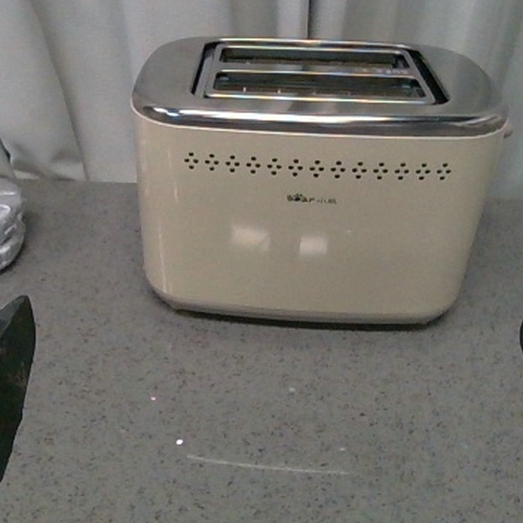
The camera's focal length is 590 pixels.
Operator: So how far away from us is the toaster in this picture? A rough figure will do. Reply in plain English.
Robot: 387 millimetres or so.
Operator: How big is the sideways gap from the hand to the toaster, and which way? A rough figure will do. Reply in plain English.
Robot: It comes to 58 millimetres right.
